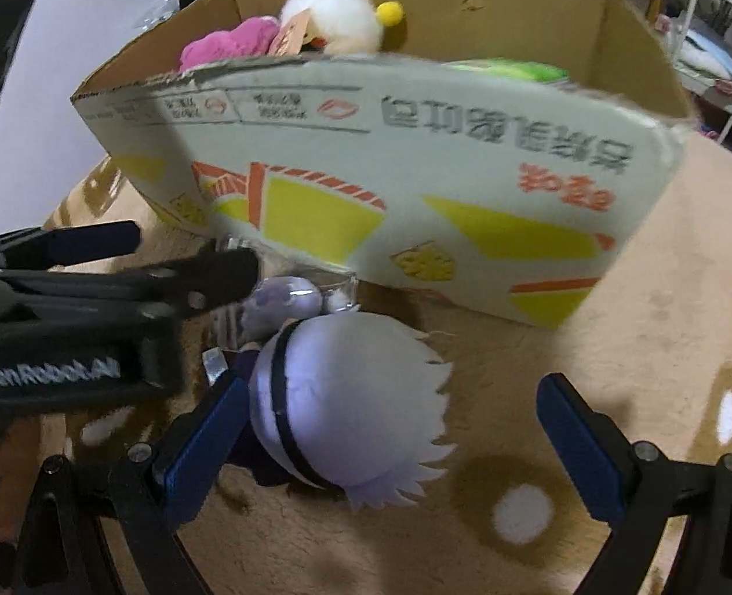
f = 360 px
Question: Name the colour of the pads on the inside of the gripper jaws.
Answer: Dark blue

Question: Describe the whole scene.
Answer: A plush toy with white, spiky-edged hair and a dark band around its head lies on a brown patterned surface between black gripper jaws with blue pads. Behind it is an open cardboard box with printed sides, holding several soft toys. Part of another black robotic gripper or arm reaches in from the left.

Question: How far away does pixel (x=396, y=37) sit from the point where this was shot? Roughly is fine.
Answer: about 0.17 m

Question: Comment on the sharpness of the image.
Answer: Somewhat soft and grainy

